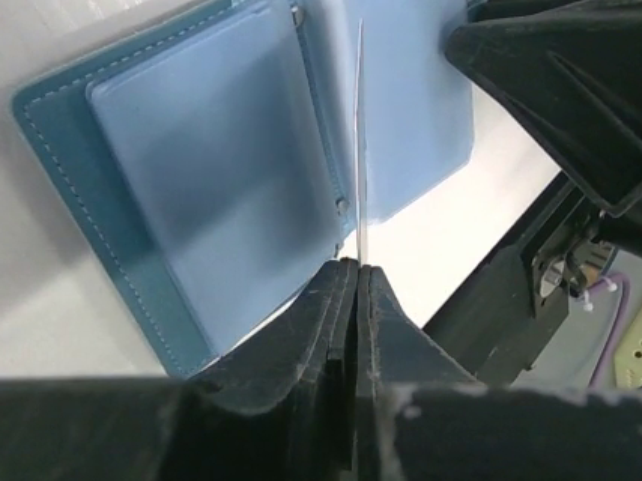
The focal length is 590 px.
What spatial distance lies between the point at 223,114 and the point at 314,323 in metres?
0.078

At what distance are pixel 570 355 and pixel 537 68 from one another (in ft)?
1.260

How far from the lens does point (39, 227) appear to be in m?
0.150

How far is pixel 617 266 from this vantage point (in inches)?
19.47

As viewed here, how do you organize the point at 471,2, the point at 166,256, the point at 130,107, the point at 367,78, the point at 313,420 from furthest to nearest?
the point at 471,2, the point at 367,78, the point at 166,256, the point at 130,107, the point at 313,420

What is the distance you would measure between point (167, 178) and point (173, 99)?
2.0cm

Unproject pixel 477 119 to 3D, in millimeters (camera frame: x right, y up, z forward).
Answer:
(71, 55, 260)

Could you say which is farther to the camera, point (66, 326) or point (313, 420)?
point (66, 326)

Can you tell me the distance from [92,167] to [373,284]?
3.00 inches

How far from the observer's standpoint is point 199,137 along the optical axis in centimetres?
15.5

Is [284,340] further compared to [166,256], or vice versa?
[166,256]

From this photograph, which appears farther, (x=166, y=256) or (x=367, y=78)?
(x=367, y=78)

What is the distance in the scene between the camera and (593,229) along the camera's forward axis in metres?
0.390

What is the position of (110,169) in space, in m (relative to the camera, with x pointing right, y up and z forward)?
(-0.052, 0.018, 0.151)

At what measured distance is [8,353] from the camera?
0.521 ft

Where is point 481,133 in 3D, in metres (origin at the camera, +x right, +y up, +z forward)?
(0.075, 0.050, 0.267)

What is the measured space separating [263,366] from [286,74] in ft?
0.345

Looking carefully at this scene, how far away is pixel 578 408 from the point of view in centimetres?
3.2

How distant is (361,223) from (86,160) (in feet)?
0.327

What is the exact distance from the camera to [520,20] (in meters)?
0.182

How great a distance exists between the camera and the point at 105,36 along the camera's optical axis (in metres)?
0.141

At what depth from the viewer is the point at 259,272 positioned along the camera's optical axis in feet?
0.622

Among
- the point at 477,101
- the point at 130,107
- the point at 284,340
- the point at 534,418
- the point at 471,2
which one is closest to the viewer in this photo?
the point at 534,418
